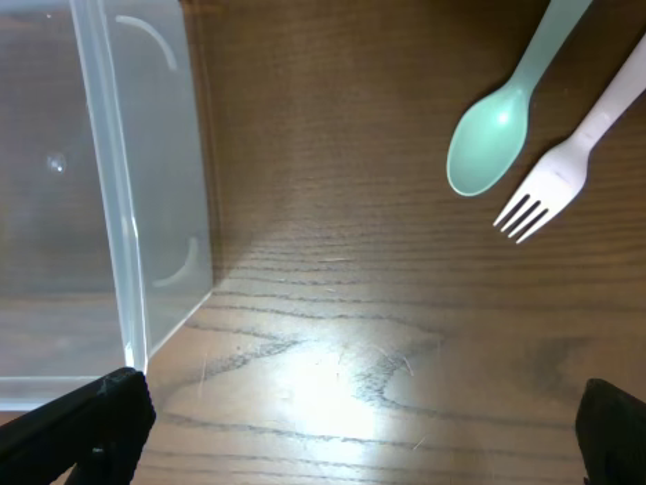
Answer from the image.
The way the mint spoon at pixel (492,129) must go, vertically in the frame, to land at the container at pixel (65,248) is down.
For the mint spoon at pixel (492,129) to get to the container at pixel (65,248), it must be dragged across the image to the left.
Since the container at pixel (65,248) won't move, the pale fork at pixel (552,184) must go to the left in the image to meet it.
